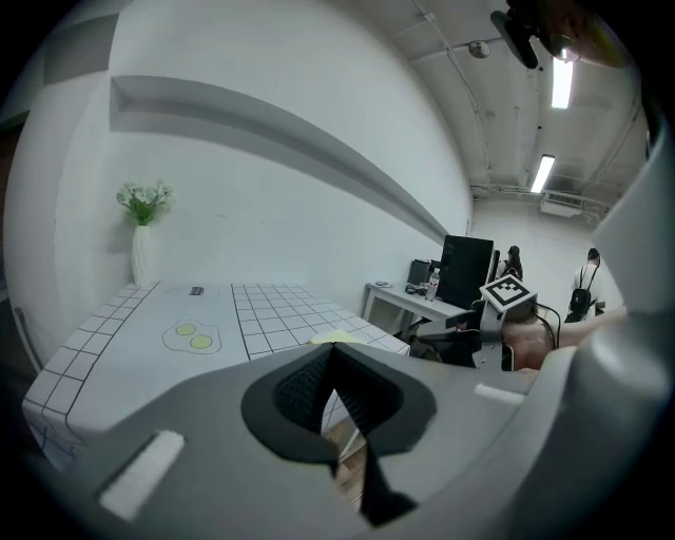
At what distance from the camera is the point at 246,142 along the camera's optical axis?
49.6 cm

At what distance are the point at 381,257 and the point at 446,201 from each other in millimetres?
1343

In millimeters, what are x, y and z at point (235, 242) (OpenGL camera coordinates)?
(-409, 107, -579)

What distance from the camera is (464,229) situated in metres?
2.784

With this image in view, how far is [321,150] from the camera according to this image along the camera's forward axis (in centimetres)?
69.6

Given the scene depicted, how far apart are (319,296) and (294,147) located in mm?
706

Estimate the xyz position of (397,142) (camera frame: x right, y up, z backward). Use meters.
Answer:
(0.402, 0.838, -0.862)

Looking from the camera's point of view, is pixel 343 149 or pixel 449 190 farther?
pixel 449 190

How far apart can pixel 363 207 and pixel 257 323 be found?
0.898 meters

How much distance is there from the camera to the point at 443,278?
1026 millimetres

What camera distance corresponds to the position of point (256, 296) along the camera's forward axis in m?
0.538

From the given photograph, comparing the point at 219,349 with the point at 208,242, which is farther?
the point at 208,242

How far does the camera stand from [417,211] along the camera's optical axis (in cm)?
139.4

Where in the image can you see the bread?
(335, 339)

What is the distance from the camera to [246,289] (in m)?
0.579

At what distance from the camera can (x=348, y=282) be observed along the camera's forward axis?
41.41 inches

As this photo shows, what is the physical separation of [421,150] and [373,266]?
109.6 centimetres

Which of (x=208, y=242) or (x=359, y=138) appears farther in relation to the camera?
(x=359, y=138)
